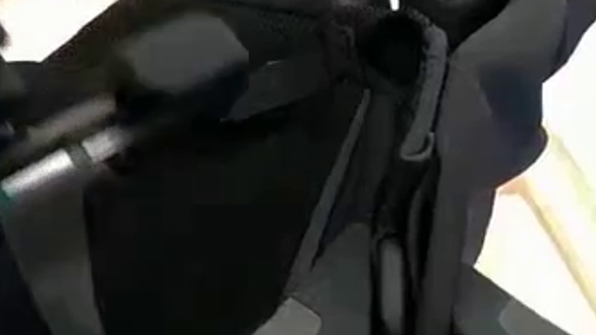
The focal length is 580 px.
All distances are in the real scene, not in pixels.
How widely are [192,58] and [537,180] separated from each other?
1.031ft

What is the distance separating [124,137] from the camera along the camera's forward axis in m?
0.163

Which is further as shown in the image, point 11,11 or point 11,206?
point 11,11

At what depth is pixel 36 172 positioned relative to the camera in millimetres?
149

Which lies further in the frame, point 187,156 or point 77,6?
point 77,6

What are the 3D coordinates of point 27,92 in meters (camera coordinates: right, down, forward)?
(-0.071, -0.020, 0.157)

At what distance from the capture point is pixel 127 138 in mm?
164

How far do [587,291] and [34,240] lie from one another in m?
0.325

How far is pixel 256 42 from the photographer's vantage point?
173mm

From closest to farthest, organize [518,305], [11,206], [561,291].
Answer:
[518,305], [11,206], [561,291]

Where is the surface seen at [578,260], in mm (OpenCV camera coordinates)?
(182, 60, 365)

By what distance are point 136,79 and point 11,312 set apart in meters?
0.066

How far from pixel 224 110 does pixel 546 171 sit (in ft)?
1.025

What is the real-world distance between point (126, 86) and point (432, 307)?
118 millimetres

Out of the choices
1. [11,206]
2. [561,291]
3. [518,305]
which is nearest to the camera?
[518,305]

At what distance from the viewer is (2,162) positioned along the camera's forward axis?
14.7 centimetres

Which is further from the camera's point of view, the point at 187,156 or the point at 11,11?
the point at 11,11

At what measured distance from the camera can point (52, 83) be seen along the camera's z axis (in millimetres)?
163

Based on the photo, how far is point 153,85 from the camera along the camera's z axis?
161 millimetres

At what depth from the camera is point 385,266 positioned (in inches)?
3.35

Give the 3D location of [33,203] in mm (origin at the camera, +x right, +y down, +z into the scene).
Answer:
(-65, 9, 146)

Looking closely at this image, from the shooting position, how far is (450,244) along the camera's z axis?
7.8 cm

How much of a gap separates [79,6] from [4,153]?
1.055 ft
